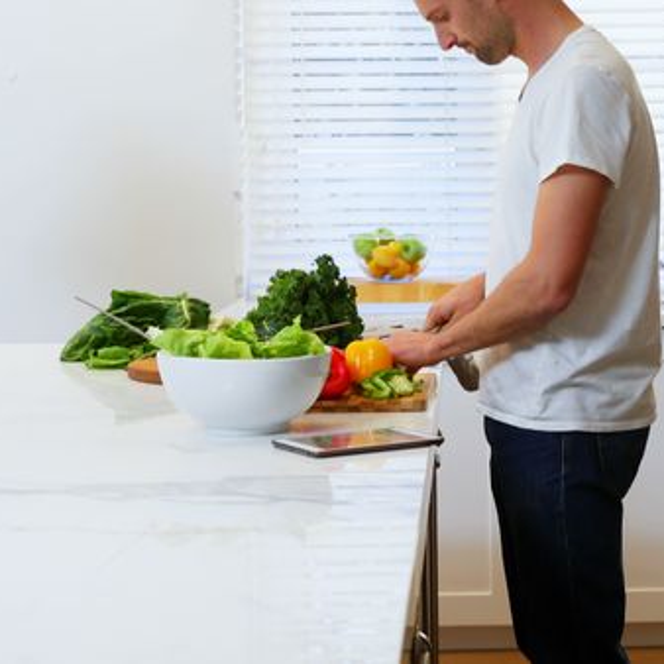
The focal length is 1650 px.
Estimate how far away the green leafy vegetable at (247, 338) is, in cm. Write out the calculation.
Opposite edges: (152, 344), (319, 337)
Real span: about 20.1 cm
Apparent span = sqrt((319 - 152)^2 + (344 - 337)^2) = 167 px
Distance = focal length * real span / apparent span = 1650 * 20.1 / 167 = 198.6 cm
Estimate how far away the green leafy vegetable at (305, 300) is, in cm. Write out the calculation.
Opposite edges: (245, 317), (361, 317)
Real span: about 17.1 cm
Apparent span = 361 - 245 = 116 px
Distance = focal length * real span / apparent span = 1650 * 17.1 / 116 = 243.2 cm
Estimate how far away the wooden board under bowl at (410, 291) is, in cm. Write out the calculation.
Opposite edges: (352, 284), (456, 284)
Real span: about 24.4 cm
Apparent span = 456 - 352 = 104 px
Distance = focal length * real span / apparent span = 1650 * 24.4 / 104 = 387.1 cm
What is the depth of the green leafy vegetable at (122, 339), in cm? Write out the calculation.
Opposite edges: (61, 361), (190, 296)
Real span: about 23.5 cm
Apparent span = sqrt((190 - 61)^2 + (361 - 296)^2) = 144 px
Distance = focal length * real span / apparent span = 1650 * 23.5 / 144 = 269.3 cm
